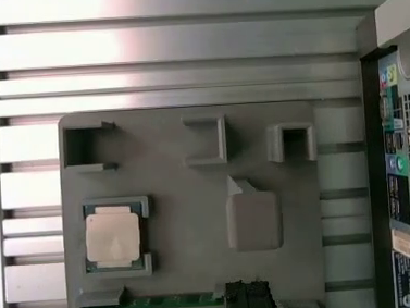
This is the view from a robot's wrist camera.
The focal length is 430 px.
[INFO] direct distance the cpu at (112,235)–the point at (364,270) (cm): 21.6
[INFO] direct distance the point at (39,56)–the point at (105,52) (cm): 5.8
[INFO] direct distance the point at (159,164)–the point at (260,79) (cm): 11.4
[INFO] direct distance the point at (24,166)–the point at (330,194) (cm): 26.6
